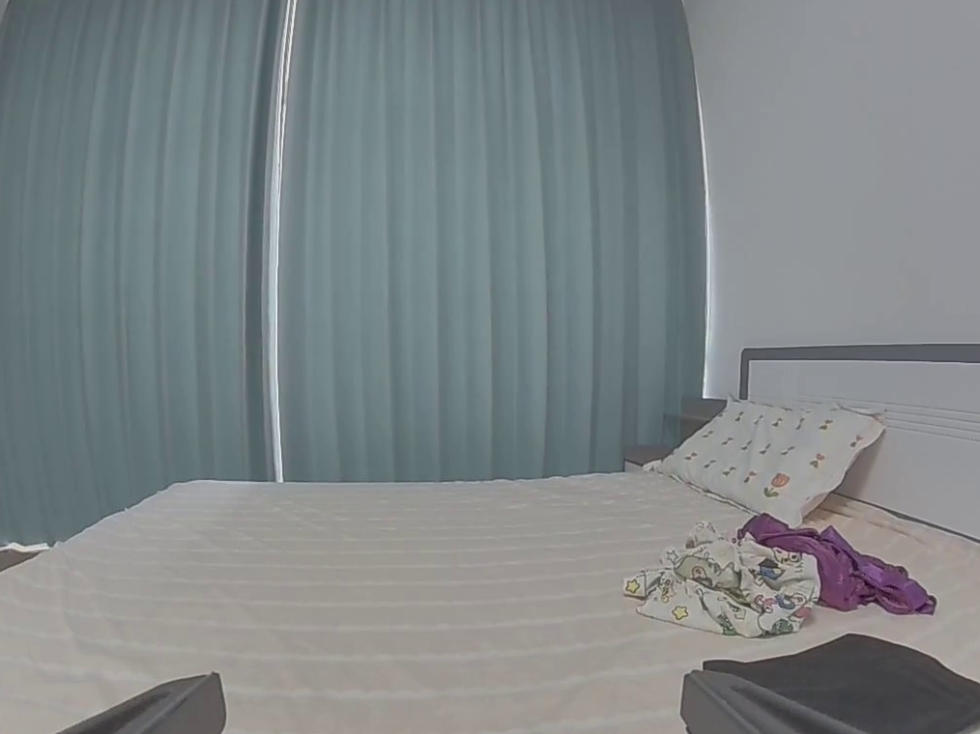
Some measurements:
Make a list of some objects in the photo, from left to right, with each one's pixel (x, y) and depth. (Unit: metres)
1. white patterned cloth: [735, 584]; 0.690 m
2. white patterned pillow: [780, 462]; 1.195 m
3. purple cloth: [850, 579]; 0.655 m

